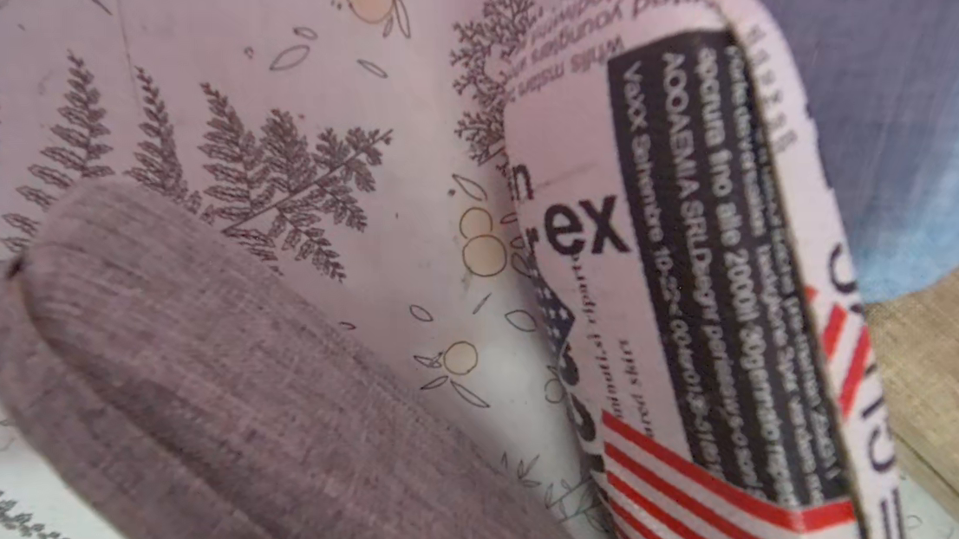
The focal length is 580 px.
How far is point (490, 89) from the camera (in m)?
0.136
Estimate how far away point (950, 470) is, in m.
0.155
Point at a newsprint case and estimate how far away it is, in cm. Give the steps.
Pixel: (714, 317)
Edge pixels: (596, 425), (870, 347)
Size in the image = √((870 - 596)² + (425 - 347)²) = 285 px
True size ≈ 4.9 cm
Depth = focal length · true size / size in the image = 580 · 4.9 / 285 = 10.0 cm
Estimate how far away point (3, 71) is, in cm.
11.6
